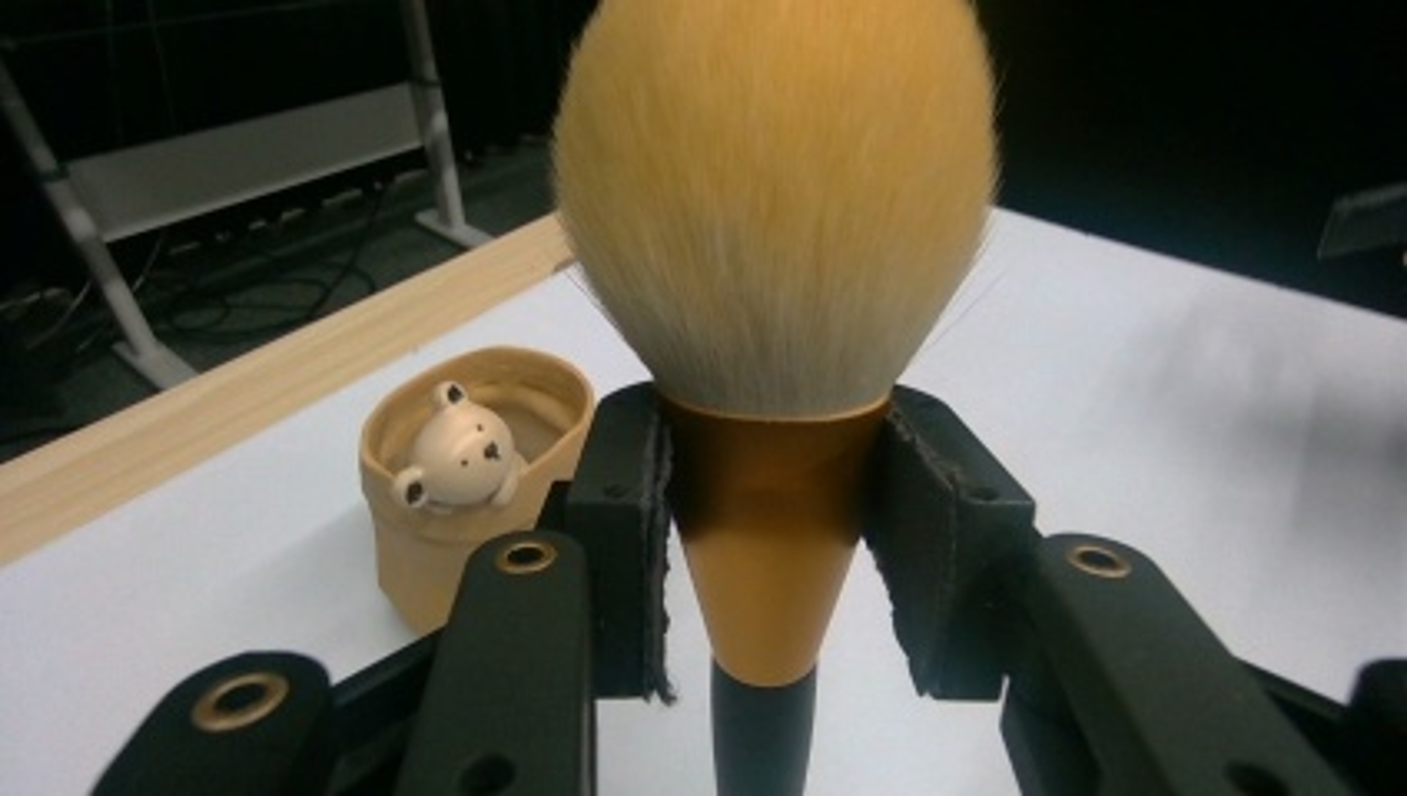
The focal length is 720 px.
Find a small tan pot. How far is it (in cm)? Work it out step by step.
Pixel: (516, 379)
Opposite edges: (377, 549), (553, 360)
Size in pixels = √((553 - 377)² + (549 - 360)²) = 258 px
Physical size ≈ 8.7 cm
Depth = focal length · physical size / size in pixels = 720 · 8.7 / 258 = 24.3 cm
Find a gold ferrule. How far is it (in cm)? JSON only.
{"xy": [768, 472], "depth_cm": 8.6}
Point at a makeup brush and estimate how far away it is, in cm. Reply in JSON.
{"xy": [774, 154], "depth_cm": 6.5}
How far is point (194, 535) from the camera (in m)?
0.290
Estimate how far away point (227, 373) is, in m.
0.405
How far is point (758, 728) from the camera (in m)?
0.108
